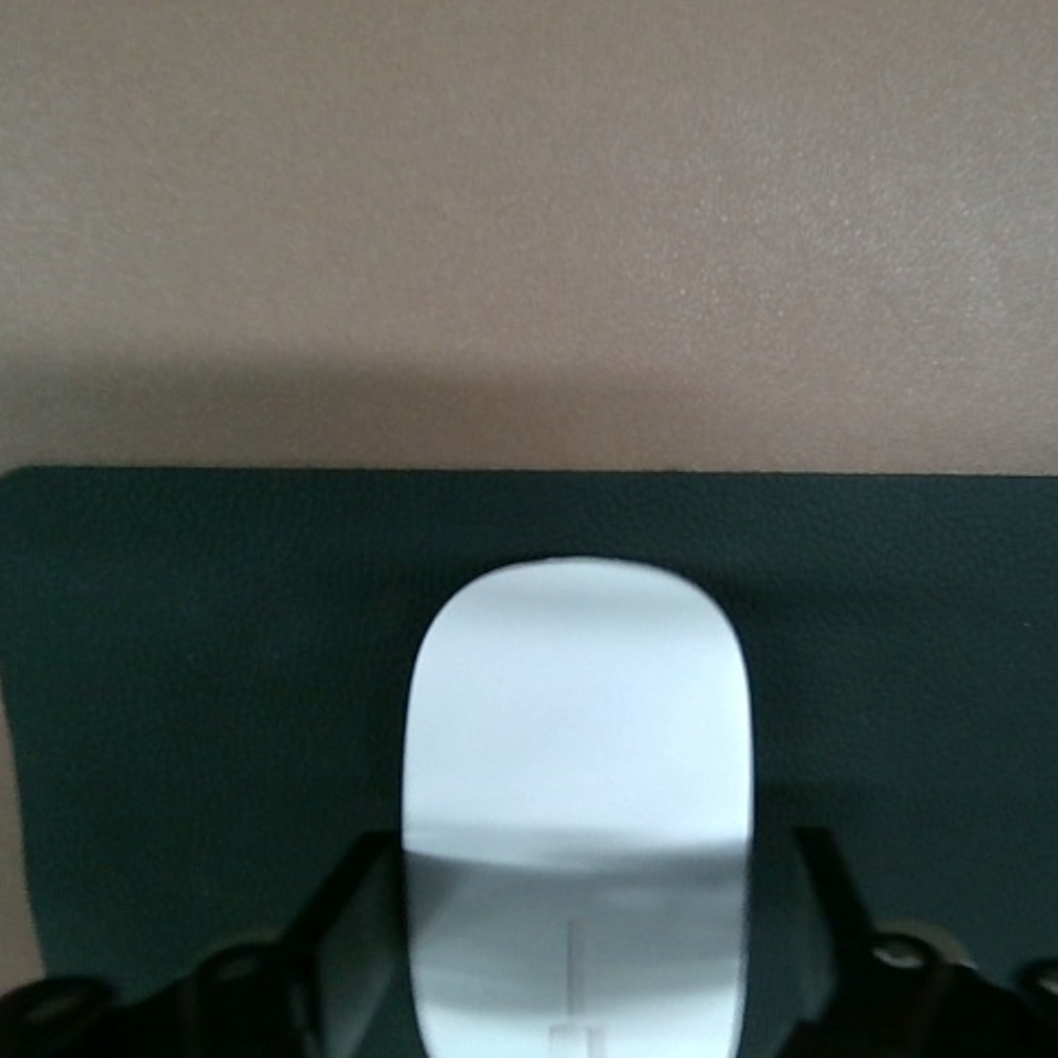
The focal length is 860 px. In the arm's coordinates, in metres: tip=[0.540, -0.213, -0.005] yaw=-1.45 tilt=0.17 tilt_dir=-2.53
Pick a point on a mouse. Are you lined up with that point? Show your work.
Mouse: pixel (580, 776)
Where the gripper would land: (599, 861)
Error right in the picture ≈ -0.003 m
Error up in the picture ≈ 0.028 m
Picture right, in the arm's axes = (cos(yaw), sin(yaw)) = (cos(-1.45), sin(-1.45)) = (0.121, -0.993)
Picture up, in the arm's axes = (-sin(yaw), cos(yaw)) = (0.993, 0.121)
Move = error right * picture right + error up * picture up = -0.003 * (0.121, -0.993) + 0.028 * (0.993, 0.121) = (0.027, 0.006) m
New position = tip + move = (0.540, -0.213) + (0.027, 0.006) = (0.567, -0.207) m
Distance to move = sqrt(0.027^2 + 0.006^2) = 0.028 m
Lined up (within 0.02 m)? 0.028 >= 0.02, so no
